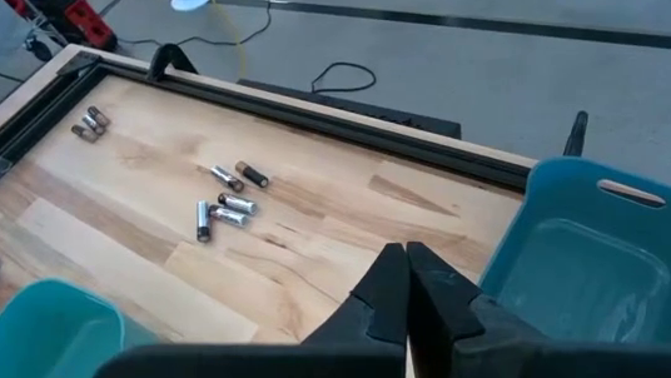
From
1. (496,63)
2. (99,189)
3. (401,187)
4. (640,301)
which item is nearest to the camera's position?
(640,301)

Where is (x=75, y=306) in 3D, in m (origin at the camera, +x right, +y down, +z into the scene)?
(-0.268, 0.121, 0.430)

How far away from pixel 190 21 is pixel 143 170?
2.316 metres

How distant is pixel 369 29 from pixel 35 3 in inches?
72.59

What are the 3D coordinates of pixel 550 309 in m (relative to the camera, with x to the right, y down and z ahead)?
(0.181, 0.102, 0.330)

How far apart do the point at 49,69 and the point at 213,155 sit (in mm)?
459

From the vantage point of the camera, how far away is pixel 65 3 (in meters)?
2.381

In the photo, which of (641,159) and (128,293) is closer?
(128,293)

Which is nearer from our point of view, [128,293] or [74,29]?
[128,293]

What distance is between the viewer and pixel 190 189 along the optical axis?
519mm

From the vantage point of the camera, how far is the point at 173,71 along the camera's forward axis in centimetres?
65.5

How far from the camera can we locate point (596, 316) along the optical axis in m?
0.317

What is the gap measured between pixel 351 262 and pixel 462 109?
135.0 cm

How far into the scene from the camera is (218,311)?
0.415 metres

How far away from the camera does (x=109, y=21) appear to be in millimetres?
2829

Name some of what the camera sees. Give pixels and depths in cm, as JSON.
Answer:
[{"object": "blue-grey bin", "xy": [617, 259], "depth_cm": 33.6}]

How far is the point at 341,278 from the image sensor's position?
0.398 m

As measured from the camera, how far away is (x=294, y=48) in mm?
2140
